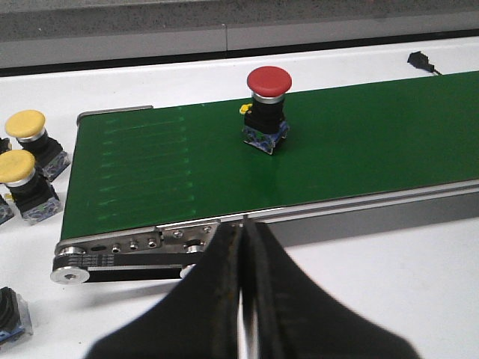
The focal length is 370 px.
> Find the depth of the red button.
The depth is 29.8 centimetres.
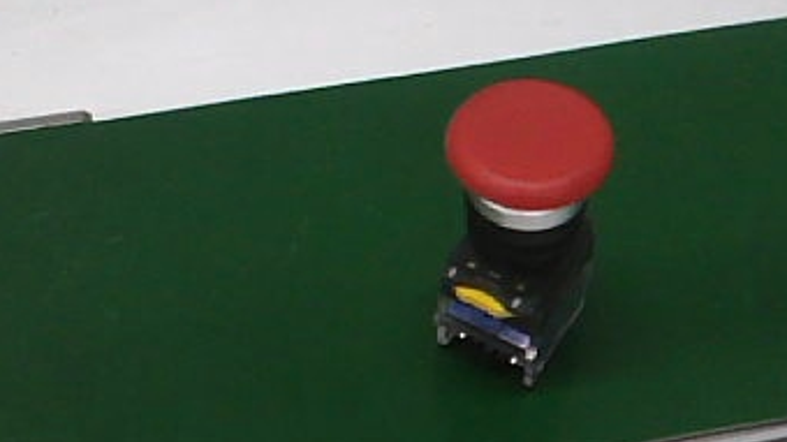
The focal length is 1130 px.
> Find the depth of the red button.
The depth is 24.9 centimetres.
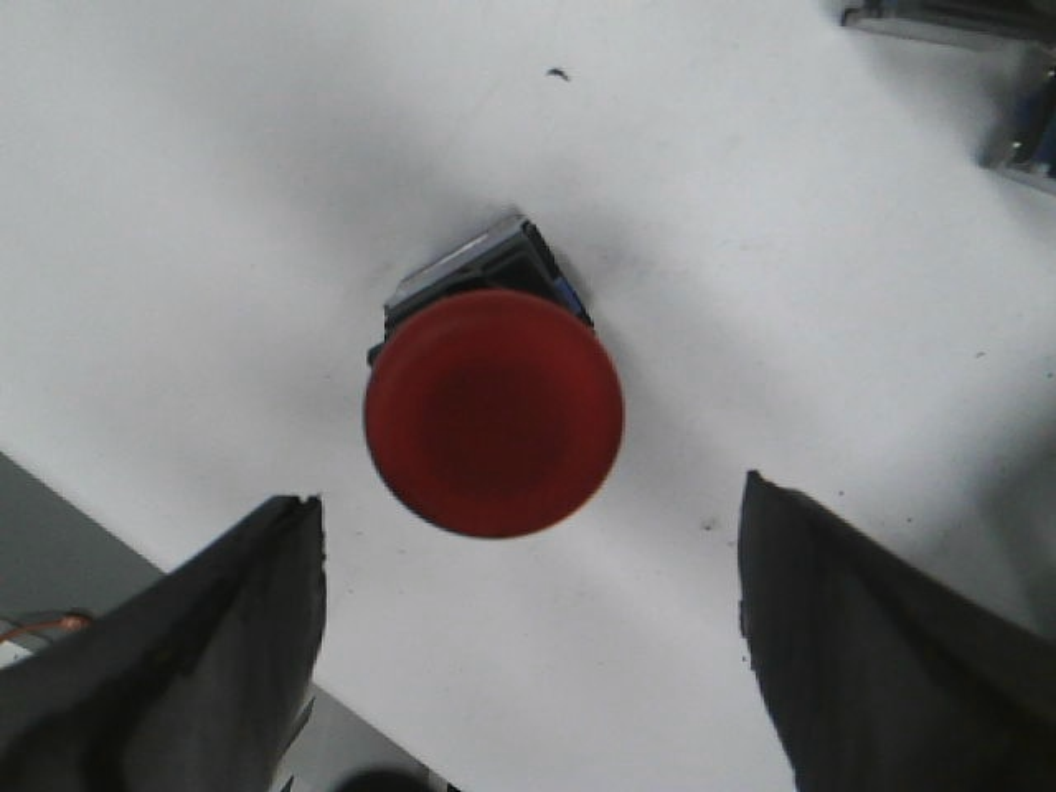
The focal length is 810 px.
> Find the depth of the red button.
The depth is 11.8 centimetres.
